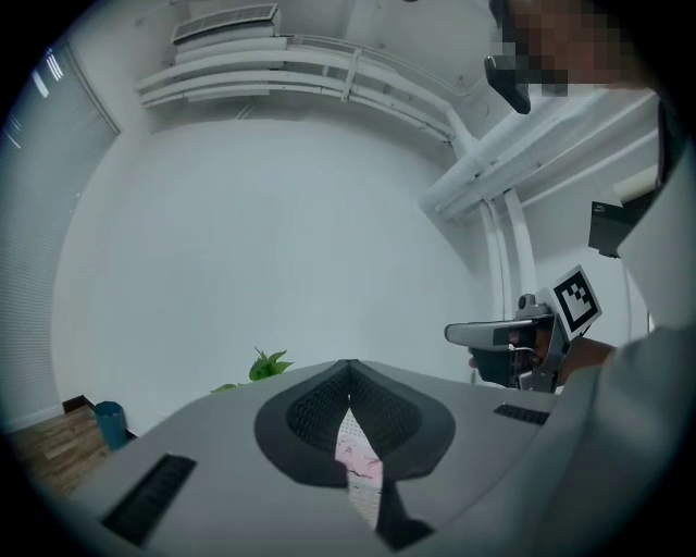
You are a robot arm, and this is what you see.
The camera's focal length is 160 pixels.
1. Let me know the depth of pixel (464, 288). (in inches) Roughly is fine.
44
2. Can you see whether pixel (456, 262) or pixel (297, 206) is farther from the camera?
pixel (456, 262)
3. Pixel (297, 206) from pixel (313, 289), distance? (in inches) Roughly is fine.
20
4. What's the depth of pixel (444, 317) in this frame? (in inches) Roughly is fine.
40
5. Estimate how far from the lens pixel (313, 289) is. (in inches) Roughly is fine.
33
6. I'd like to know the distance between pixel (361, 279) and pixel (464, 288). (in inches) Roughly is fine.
35
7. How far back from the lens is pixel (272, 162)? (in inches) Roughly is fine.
36
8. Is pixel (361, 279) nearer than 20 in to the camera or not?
nope
